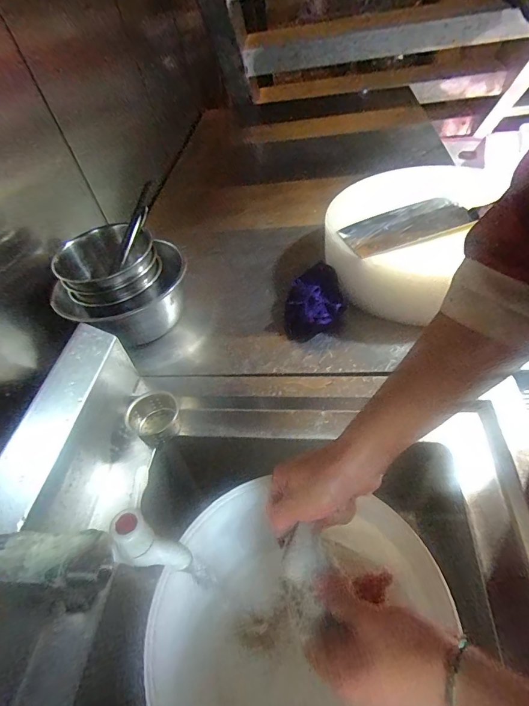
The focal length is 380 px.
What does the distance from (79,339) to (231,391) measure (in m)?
0.225

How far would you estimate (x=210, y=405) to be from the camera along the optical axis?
0.570 m

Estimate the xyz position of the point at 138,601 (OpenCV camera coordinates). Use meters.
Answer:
(-0.141, 0.278, 0.427)

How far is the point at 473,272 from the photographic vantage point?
0.307 metres

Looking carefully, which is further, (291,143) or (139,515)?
(291,143)

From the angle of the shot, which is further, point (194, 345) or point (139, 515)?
point (194, 345)

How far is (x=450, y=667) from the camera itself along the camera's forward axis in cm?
22.6

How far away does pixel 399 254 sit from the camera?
0.609 metres

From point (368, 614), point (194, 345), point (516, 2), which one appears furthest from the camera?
point (516, 2)

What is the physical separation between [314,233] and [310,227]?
0.096 feet

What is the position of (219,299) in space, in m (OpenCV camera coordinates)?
(-0.087, -0.104, 0.735)

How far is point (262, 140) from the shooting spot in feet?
4.340

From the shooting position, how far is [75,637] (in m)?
0.399

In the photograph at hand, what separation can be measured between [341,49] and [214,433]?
143.4 cm

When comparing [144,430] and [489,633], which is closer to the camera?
[489,633]

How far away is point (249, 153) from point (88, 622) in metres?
1.339

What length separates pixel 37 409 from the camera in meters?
0.469

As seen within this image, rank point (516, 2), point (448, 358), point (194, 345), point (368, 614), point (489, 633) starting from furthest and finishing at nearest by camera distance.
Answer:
point (516, 2)
point (194, 345)
point (489, 633)
point (448, 358)
point (368, 614)

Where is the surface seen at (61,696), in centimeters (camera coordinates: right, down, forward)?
(-19.7, 33.4, 37.0)

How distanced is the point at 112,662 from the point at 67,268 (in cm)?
53.8

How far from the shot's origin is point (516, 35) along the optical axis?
1.312 meters

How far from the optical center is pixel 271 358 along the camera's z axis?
2.008ft

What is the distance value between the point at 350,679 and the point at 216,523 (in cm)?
21.4
